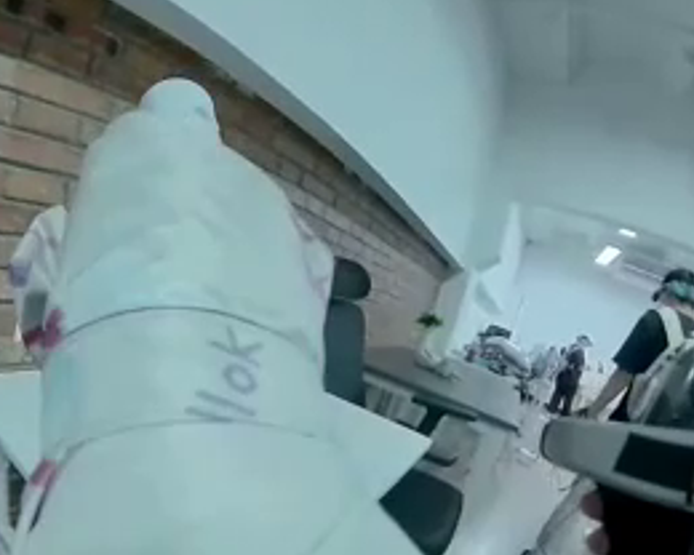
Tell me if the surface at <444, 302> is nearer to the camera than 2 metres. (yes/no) No.
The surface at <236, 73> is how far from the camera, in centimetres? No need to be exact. 88 centimetres.
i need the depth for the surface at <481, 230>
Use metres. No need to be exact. 3.40 metres.
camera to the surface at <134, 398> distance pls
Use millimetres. 71 millimetres.
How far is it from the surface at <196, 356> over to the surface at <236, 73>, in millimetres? 947 millimetres.
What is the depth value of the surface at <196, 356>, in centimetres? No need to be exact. 8 centimetres.
